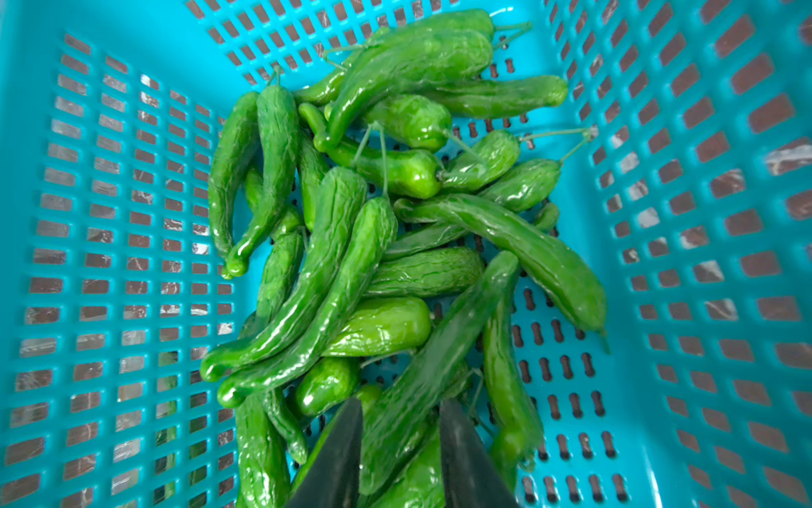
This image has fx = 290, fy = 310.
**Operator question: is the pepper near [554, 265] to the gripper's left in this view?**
nope

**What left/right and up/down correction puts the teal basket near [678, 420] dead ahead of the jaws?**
106mm to the right, 15mm down

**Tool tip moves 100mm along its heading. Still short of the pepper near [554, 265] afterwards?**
nope

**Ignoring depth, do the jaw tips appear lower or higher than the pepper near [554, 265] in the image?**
lower

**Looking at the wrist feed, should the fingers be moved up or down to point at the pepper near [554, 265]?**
up

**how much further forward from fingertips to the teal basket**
approx. 8mm

